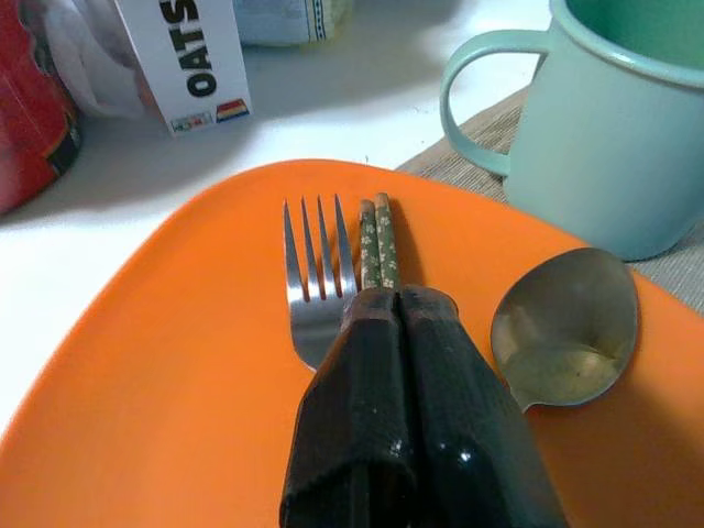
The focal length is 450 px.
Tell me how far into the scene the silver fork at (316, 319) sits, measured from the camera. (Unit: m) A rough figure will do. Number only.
0.15
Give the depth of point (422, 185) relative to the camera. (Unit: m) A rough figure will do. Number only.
0.18
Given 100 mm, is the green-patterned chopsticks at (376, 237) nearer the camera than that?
No
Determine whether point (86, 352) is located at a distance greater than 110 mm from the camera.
Yes
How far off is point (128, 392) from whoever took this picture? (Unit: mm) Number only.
142
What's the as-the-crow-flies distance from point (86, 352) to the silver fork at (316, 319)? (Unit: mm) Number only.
77
